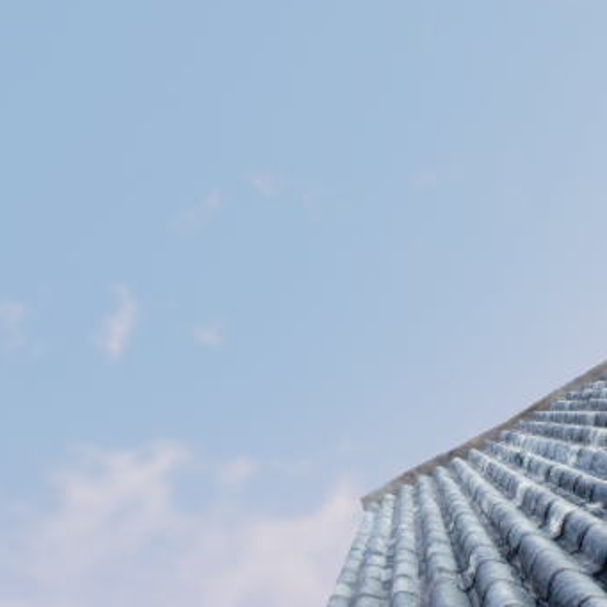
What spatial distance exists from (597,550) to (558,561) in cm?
13

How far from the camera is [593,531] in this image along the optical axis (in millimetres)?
1578

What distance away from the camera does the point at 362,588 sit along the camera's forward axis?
2.45m

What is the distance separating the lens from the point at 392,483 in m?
5.44

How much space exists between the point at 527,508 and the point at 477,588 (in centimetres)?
84

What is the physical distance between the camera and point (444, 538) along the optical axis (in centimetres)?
265

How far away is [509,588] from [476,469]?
2.96 metres

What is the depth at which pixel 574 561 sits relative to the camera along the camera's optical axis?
1548mm

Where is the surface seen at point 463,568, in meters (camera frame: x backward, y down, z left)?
(-2.09, 1.08, -0.65)

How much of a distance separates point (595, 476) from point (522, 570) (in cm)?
85

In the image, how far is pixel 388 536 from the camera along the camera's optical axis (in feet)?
11.6

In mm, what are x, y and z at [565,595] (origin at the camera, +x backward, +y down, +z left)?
(-1301, 771, -687)

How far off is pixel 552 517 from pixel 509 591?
0.65m

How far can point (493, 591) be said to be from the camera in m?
1.53

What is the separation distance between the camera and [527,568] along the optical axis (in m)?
1.70

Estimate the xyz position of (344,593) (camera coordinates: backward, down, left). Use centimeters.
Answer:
(-265, 146, -20)

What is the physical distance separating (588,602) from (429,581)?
102cm

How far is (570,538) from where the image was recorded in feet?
5.76
